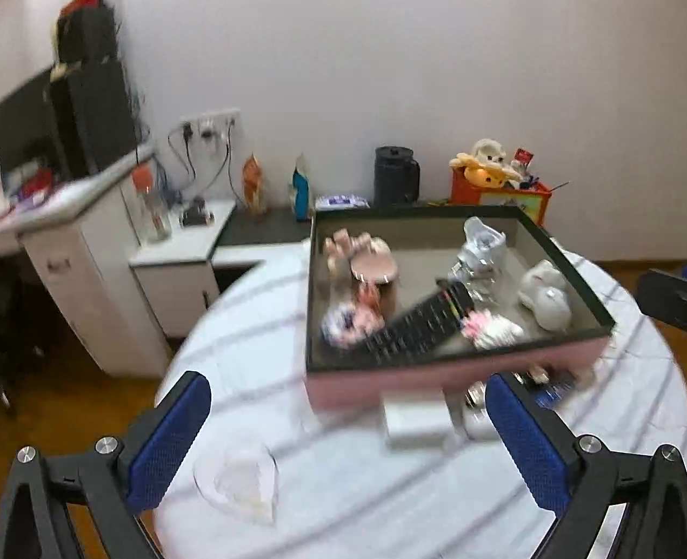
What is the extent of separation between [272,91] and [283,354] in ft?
3.32

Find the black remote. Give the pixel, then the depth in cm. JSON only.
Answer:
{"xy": [418, 322], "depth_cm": 28.8}

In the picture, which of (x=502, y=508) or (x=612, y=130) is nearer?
(x=502, y=508)

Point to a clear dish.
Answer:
(240,479)

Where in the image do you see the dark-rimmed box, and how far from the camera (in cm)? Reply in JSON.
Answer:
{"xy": [456, 374], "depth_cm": 23.4}

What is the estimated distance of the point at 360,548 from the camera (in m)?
0.16

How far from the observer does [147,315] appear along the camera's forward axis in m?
1.04

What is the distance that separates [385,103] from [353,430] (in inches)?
42.69

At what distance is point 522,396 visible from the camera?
86mm

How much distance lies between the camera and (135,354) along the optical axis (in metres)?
1.00

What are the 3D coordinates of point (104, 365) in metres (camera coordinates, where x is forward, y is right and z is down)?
(1.033, -0.939, 0.339)

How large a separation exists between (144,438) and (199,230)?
3.567 ft

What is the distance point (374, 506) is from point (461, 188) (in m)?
1.08

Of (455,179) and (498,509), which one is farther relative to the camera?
(455,179)

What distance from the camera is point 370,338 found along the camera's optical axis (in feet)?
0.88

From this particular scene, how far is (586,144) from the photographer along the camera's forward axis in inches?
42.60

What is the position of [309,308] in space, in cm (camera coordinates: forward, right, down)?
(27.5, -2.8, 2.4)

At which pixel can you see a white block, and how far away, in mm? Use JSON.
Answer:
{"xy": [415, 422], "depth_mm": 221}

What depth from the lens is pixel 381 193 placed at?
3.667 feet

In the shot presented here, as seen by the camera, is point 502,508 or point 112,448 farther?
point 502,508

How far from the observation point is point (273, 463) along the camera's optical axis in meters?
0.21
